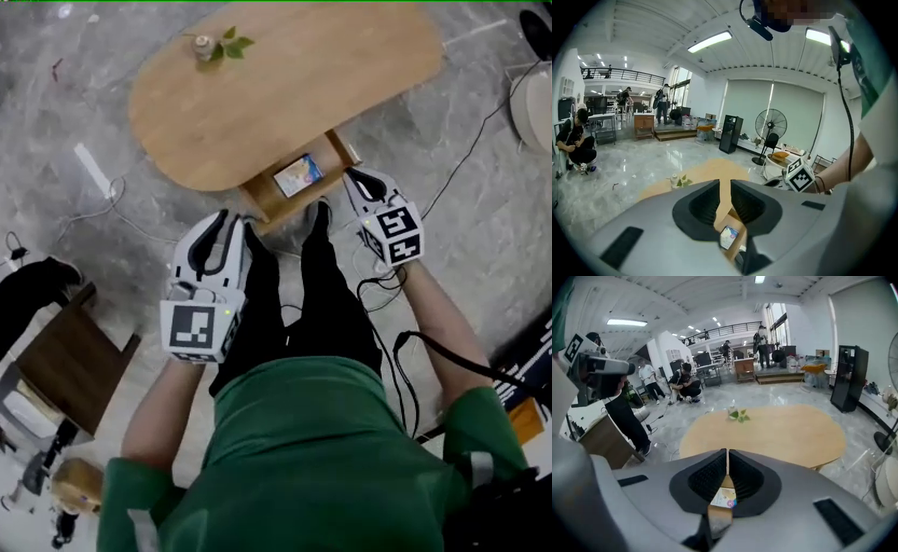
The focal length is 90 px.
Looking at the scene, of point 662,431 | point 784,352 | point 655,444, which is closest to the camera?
point 655,444

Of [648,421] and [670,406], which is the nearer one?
[648,421]

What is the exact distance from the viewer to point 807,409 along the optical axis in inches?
19.44

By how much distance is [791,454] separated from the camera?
309 millimetres

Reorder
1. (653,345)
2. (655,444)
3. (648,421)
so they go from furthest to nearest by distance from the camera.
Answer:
(653,345), (648,421), (655,444)

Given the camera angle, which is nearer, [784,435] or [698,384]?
[784,435]

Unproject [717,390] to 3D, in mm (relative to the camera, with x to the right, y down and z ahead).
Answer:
(-244, -741, 2712)

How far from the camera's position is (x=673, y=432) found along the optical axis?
141.0 cm

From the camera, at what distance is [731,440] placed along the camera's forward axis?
1.491ft

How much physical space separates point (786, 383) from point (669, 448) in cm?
301.0

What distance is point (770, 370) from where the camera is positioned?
111.29 inches

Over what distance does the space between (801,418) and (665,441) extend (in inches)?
66.45

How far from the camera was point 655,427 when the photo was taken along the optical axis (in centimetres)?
164.5

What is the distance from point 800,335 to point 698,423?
4.27m

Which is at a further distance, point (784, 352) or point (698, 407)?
point (784, 352)

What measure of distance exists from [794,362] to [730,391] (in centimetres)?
233.4

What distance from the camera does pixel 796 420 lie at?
0.45 metres

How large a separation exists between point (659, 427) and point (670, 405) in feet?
3.42

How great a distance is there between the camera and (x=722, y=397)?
2139mm

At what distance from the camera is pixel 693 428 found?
0.59 meters

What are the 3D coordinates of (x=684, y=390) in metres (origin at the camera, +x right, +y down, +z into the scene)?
(-1.020, -0.568, 2.092)

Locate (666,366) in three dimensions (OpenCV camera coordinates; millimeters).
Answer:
(-2426, -1924, 3008)

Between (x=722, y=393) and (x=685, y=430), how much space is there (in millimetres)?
1397
